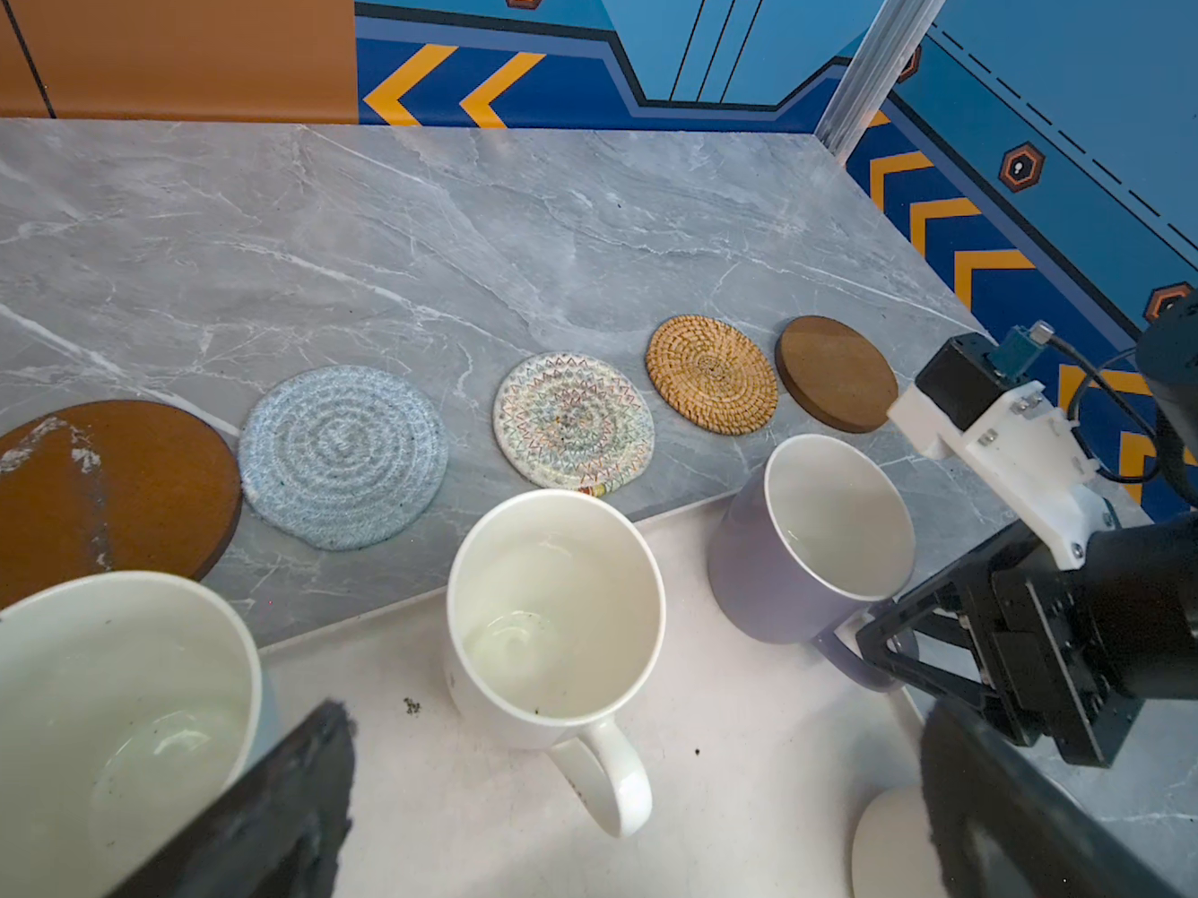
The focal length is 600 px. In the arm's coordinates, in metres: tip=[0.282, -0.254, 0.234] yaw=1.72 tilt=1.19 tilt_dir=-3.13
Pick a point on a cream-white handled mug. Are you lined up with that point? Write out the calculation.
Cream-white handled mug: at (557, 609)
Going straight down, the gripper lands at: (461, 869)
Offset right in the picture ≈ 0.026 m
Offset up in the picture ≈ 0.095 m
Picture right, in the arm's axes = (cos(yaw), sin(yaw)) = (cos(1.72), sin(1.72)) = (-0.149, 0.989)
Picture up, in the arm's axes = (-sin(yaw), cos(yaw)) = (-0.989, -0.149)
Move = offset right × picture right + offset up × picture up = 0.026 × (-0.149, 0.989) + 0.095 × (-0.989, -0.149) = (-0.098, 0.012) m
New position = tip + move = (0.282, -0.254) + (-0.098, 0.012) = (0.184, -0.242) m
Distance to move = √((-0.098)² + 0.012²) = 0.099 m
Lined up (within 0.02 m)? 0.099 ≥ 0.02, so no
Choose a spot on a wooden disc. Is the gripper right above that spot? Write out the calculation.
Wooden disc: at (97, 489)
Going straight down, the gripper lands at: (461, 869)
Offset right in the picture ≈ -0.189 m
Offset up in the picture ≈ 0.129 m
Picture right, in the arm's axes = (cos(yaw), sin(yaw)) = (cos(1.72), sin(1.72)) = (-0.149, 0.989)
Picture up, in the arm's axes = (-sin(yaw), cos(yaw)) = (-0.989, -0.149)
Move = offset right × picture right + offset up × picture up = -0.189 × (-0.149, 0.989) + 0.129 × (-0.989, -0.149) = (-0.099, -0.206) m
New position = tip + move = (0.282, -0.254) + (-0.099, -0.206) = (0.183, -0.460) m
Distance to move = √((-0.099)² + (-0.206)²) = 0.229 m
Lined up (within 0.02 m)? 0.229 ≥ 0.02, so no
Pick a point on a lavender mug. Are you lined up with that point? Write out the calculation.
Lavender mug: at (844, 505)
Going straight down, the gripper lands at: (461, 869)
Offset right in the picture ≈ 0.182 m
Offset up in the picture ≈ 0.158 m
Picture right, in the arm's axes = (cos(yaw), sin(yaw)) = (cos(1.72), sin(1.72)) = (-0.149, 0.989)
Picture up, in the arm's axes = (-sin(yaw), cos(yaw)) = (-0.989, -0.149)
Move = offset right × picture right + offset up × picture up = 0.182 × (-0.149, 0.989) + 0.158 × (-0.989, -0.149) = (-0.183, 0.156) m
New position = tip + move = (0.282, -0.254) + (-0.183, 0.156) = (0.099, -0.098) m
Distance to move = √((-0.183)² + 0.156²) = 0.240 m
Lined up (within 0.02 m)? 0.240 ≥ 0.02, so no
